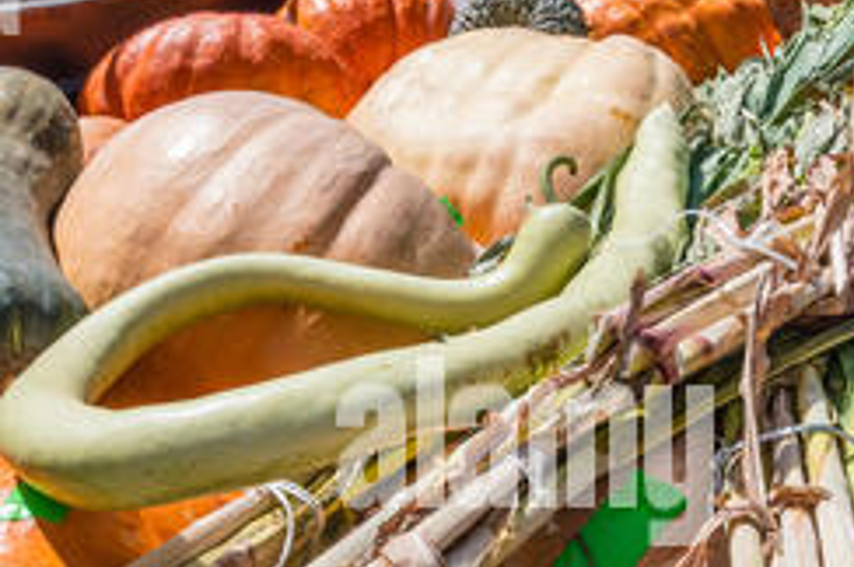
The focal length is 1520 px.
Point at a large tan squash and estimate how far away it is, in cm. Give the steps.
Position in the image: (246, 211)
Opposite edges: (57, 232), (456, 229)
Size in pixels = √((456 − 57)² + (232 − 229)²) = 399 px
True size ≈ 33.8 cm
Distance = focal length × true size ÷ size in pixels = 1520 × 33.8 ÷ 399 = 128.8 cm
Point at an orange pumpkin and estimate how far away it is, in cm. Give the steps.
Position in the image: (215, 64)
Opposite edges: (92, 71), (337, 61)
Size in pixels = √((337 − 92)² + (71 − 61)²) = 245 px
True size ≈ 29.1 cm
Distance = focal length × true size ÷ size in pixels = 1520 × 29.1 ÷ 245 = 180.5 cm
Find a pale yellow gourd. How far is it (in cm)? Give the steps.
Position in the image: (512, 117)
Opposite edges: (369, 138), (687, 82)
Size in pixels = √((687 − 369)² + (138 − 82)²) = 323 px
True size ≈ 34.0 cm
Distance = focal length × true size ÷ size in pixels = 1520 × 34.0 ÷ 323 = 160.0 cm
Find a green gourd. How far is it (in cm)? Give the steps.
Position in the image: (523, 5)
Opposite edges: (467, 5), (582, 12)
Size in pixels = √((582 − 467)² + (12 − 5)²) = 115 px
True size ≈ 15.1 cm
Distance = focal length × true size ÷ size in pixels = 1520 × 15.1 ÷ 115 = 199.6 cm
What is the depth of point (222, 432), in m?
1.05
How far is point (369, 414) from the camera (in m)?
1.09
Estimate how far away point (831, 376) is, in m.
1.15
